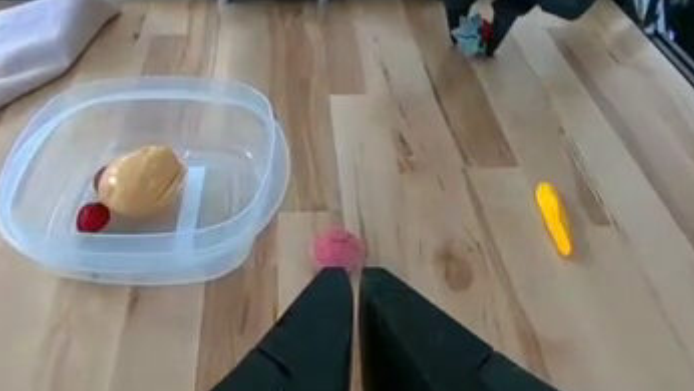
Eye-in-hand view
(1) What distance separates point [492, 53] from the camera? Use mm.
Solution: 609 mm
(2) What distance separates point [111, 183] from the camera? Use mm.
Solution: 396 mm
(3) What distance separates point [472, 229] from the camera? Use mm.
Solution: 433 mm
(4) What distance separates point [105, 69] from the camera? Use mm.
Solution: 568 mm
